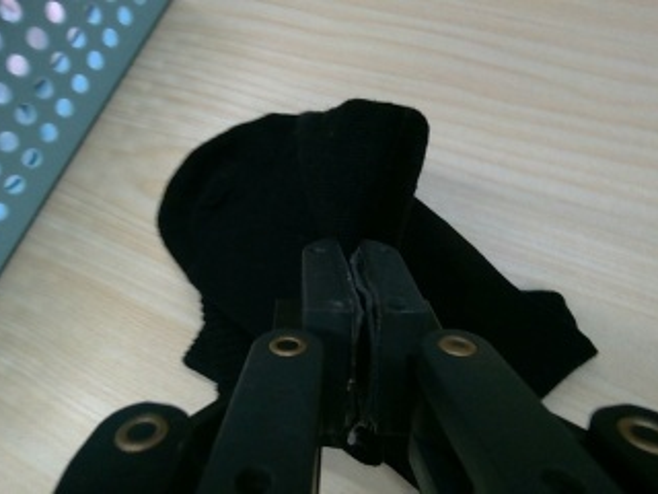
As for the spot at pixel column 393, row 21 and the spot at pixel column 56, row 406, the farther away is the spot at pixel column 393, row 21.
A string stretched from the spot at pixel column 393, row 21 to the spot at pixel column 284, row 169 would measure 0.106 metres.
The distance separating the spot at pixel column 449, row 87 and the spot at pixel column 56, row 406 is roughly 0.234 metres.
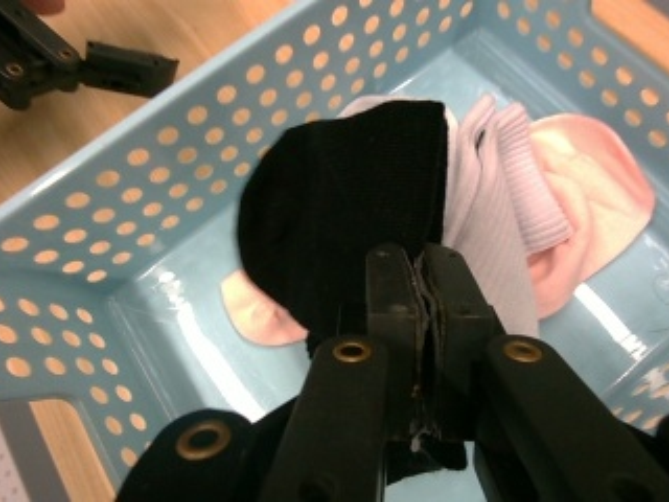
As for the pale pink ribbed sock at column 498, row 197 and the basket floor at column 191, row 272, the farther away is the basket floor.
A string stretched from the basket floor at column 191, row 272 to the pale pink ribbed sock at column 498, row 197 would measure 0.163 metres.
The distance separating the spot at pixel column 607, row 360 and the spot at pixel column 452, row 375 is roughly 0.161 metres.
